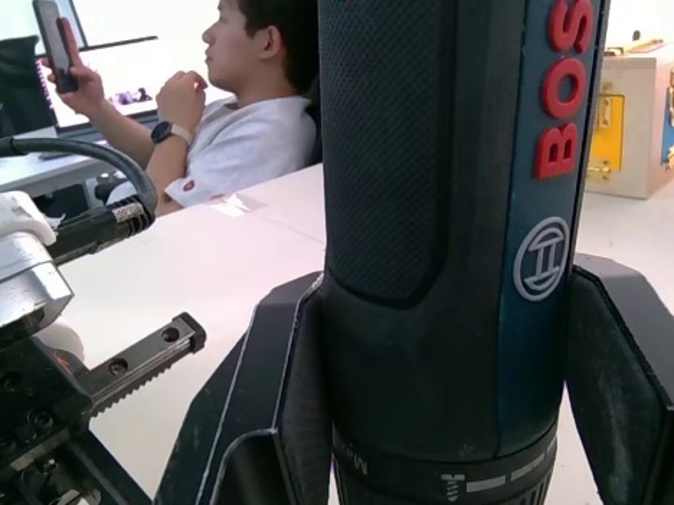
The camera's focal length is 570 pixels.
Estimate how far from the lens the surface at (248, 144) is. (Unit: cm)
91.8 cm
Give me the direct distance from the surface at (383, 216) to the surface at (663, 150). (Unit: cm)
54.8 cm
Measured from the camera, is the surface at (663, 150) farther than the surface at (238, 120)?
No
what is distance between the surface at (369, 112) and the surface at (248, 144)
(Unit: cm)
87.3 cm
Give the depth of the surface at (369, 112) relative to the camera. (Unit: cm)
7.0 cm
How far into the scene is the surface at (383, 216), counting from the camera in cm?
7.2 cm
How far off is the surface at (291, 112) from whoever took this picture in cm?
93.2 cm
